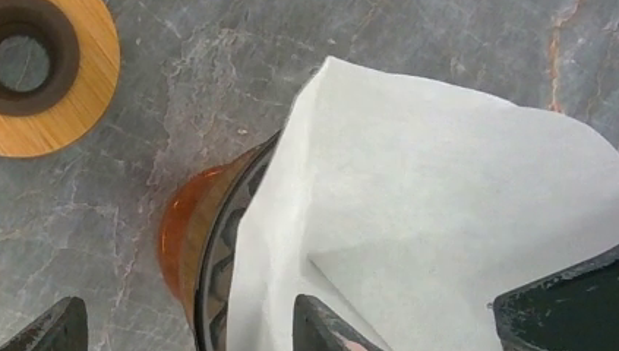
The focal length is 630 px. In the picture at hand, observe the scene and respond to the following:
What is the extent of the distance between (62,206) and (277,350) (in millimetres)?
203

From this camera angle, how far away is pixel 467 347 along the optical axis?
174 mm

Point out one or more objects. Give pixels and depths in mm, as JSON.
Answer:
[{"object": "white paper coffee filter", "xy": [429, 230], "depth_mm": 179}]

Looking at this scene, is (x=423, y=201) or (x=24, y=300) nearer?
(x=423, y=201)

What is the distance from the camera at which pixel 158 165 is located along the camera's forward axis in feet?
1.113

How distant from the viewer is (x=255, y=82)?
1.179 ft

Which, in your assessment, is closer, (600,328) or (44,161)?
(600,328)

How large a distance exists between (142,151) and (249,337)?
0.659 feet

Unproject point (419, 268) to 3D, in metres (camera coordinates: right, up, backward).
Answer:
(0.029, -0.025, -0.178)

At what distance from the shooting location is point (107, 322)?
1.071 ft

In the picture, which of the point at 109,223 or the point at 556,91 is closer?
the point at 109,223

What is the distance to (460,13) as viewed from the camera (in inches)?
15.89

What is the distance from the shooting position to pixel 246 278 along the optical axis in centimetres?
15.9

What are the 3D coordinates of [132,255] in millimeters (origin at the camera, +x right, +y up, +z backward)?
(-96, -43, -332)

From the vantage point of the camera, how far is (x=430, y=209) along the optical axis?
0.588 feet

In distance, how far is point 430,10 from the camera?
0.397 meters

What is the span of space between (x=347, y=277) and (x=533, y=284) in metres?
0.045

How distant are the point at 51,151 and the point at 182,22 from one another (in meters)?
0.103
